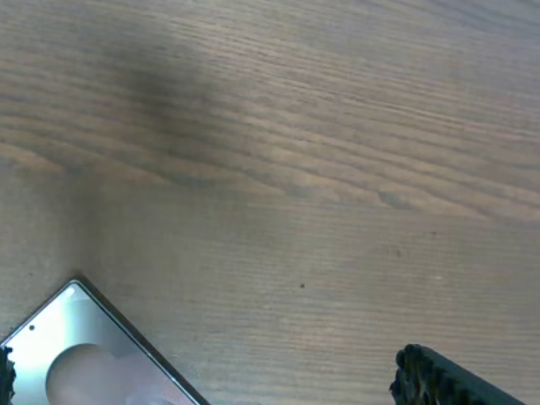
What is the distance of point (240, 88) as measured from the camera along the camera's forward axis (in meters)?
0.350

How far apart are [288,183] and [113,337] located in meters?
0.169

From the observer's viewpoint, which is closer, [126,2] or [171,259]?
[171,259]

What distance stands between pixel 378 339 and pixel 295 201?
11.8 cm

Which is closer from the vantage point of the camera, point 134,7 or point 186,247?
point 186,247

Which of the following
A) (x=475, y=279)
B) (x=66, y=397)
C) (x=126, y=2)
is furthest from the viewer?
(x=475, y=279)

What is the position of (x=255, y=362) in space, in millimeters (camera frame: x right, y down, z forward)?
(-11, 108, 297)

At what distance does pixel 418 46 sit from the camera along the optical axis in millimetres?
426

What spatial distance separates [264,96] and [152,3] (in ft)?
0.383

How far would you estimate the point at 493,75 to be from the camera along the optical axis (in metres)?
0.447

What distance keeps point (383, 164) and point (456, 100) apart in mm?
106

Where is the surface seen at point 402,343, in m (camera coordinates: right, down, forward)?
(0.097, 0.105, 0.339)

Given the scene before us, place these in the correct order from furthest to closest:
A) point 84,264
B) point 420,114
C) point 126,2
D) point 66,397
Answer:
point 420,114, point 126,2, point 84,264, point 66,397

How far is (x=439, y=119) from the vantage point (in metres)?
0.410

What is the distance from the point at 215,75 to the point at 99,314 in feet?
0.658

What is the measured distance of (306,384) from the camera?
305 millimetres

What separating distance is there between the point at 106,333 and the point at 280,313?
0.395ft

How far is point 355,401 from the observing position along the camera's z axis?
1.030ft

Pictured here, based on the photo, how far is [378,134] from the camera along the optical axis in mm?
383

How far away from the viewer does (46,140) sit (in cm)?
28.7

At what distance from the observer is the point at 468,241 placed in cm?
38.4

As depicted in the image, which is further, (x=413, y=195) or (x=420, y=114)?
(x=420, y=114)

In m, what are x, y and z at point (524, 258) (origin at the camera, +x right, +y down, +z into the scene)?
(0.211, 0.047, 0.399)
